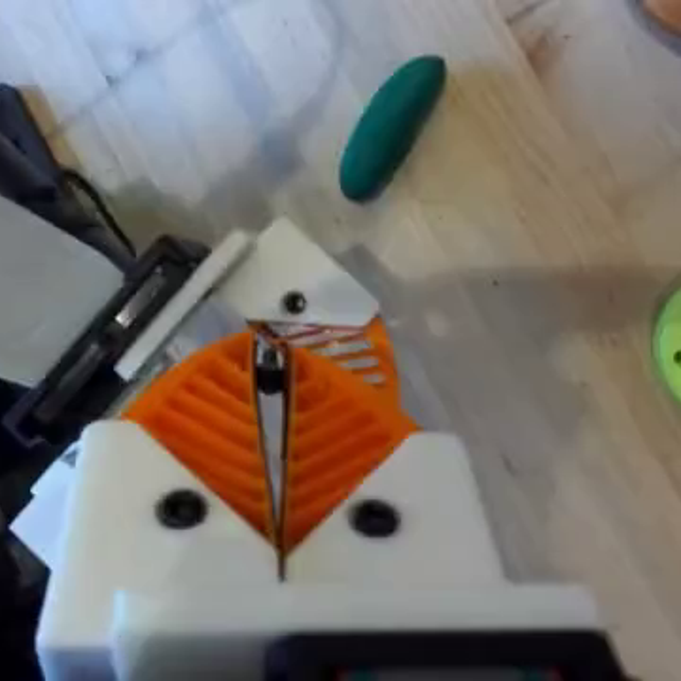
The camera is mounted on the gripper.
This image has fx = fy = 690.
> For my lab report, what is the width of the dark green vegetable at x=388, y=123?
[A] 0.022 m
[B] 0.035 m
B
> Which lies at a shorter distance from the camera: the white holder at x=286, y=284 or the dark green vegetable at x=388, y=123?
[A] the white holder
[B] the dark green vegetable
A
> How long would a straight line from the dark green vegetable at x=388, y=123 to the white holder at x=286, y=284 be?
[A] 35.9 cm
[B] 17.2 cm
B
